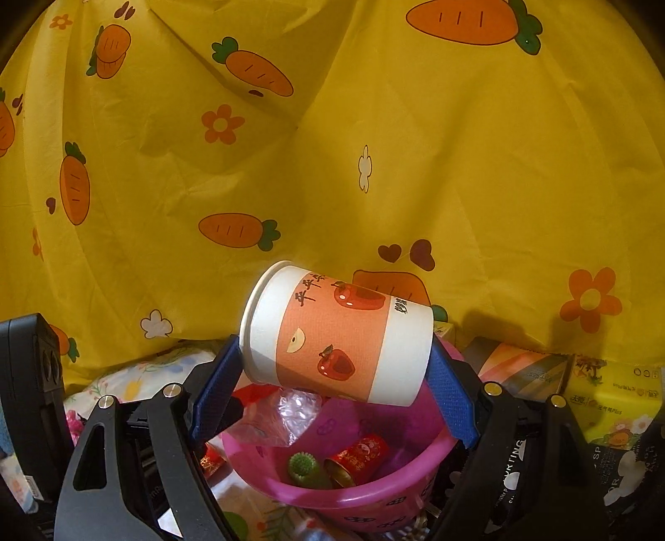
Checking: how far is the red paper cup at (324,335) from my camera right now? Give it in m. About 0.105 meters.
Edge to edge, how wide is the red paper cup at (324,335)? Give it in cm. About 5.4 centimeters.
